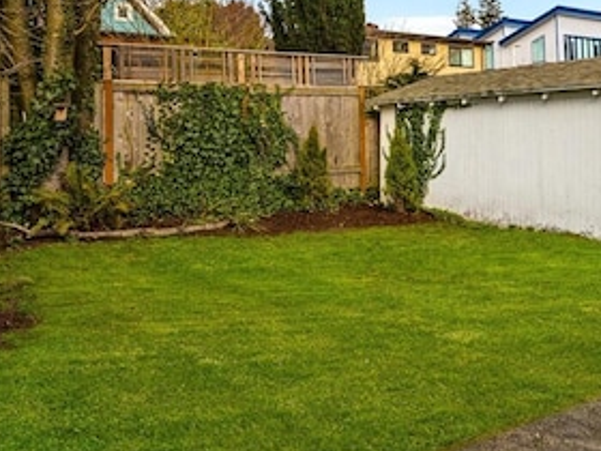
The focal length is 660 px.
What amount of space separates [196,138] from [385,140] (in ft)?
11.2

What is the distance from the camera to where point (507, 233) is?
8.71m

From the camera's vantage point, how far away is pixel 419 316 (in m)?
4.91

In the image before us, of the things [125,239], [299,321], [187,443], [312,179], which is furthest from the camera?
[312,179]

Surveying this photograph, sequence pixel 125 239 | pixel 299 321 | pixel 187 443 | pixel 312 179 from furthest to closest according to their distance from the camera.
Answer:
pixel 312 179 > pixel 125 239 > pixel 299 321 > pixel 187 443

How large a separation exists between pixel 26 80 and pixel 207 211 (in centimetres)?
290

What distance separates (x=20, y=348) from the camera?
4141 mm

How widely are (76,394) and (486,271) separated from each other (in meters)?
4.20

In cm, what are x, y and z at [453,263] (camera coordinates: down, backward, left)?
(37, -693, -161)

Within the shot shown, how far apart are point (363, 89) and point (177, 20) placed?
8038mm

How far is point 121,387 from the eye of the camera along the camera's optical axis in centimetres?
355

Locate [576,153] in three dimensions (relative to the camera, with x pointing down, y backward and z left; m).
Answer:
(-0.91, -8.05, -3.45)

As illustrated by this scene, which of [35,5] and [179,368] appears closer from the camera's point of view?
[179,368]

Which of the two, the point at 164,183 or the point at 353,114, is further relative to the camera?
the point at 353,114

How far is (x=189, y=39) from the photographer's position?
58.2ft

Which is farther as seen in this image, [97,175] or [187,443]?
[97,175]

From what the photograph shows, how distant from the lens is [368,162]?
1145cm

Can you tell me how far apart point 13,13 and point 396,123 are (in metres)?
5.90

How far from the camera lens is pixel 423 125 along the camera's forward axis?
10379mm

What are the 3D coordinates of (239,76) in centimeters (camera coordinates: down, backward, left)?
(-290, -1263, 117)

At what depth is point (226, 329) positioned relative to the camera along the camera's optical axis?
4626mm

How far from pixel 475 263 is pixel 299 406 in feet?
13.3

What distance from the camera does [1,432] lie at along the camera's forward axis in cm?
301
